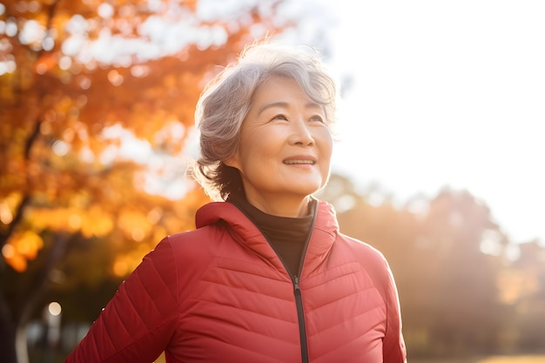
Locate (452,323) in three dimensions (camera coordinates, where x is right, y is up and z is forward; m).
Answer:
(10.77, -8.50, 40.97)

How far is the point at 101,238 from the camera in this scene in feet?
93.8

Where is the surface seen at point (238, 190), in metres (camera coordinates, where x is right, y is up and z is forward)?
(-0.13, -0.03, 2.49)

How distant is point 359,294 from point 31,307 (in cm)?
994

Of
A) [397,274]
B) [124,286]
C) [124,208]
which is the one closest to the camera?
[124,286]

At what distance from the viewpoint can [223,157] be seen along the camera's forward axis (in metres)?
2.39

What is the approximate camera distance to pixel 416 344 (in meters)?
40.5

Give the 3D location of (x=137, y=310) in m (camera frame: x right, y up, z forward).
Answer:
(-0.41, -0.39, 2.06)

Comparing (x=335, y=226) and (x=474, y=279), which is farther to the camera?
(x=474, y=279)

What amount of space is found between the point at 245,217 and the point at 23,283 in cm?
3143

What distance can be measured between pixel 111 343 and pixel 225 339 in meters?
0.36

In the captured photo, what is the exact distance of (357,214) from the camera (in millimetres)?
38625

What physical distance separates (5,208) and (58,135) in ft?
7.71

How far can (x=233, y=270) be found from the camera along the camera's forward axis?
209 centimetres

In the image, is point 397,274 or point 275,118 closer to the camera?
point 275,118

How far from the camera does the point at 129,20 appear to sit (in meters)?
7.94

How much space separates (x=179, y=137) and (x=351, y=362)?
6227 mm

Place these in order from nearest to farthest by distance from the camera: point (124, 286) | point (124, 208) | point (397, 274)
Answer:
point (124, 286) < point (124, 208) < point (397, 274)

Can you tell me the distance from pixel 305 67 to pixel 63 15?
20.8ft

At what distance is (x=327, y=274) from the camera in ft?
7.14

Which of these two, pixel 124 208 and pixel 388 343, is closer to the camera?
pixel 388 343

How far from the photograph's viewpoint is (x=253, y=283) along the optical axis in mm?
2078

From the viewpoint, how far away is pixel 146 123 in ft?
22.9
